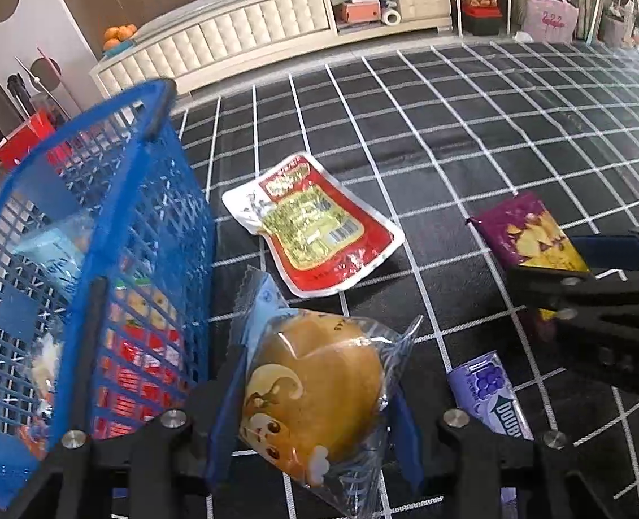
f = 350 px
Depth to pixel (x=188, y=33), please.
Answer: 1.205 m.
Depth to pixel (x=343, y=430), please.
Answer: 0.091 m.
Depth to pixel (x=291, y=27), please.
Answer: 1.298 m.
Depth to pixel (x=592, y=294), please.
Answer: 0.091 m.
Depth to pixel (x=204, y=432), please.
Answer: 0.071 m.
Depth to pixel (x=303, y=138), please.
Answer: 0.332 m.
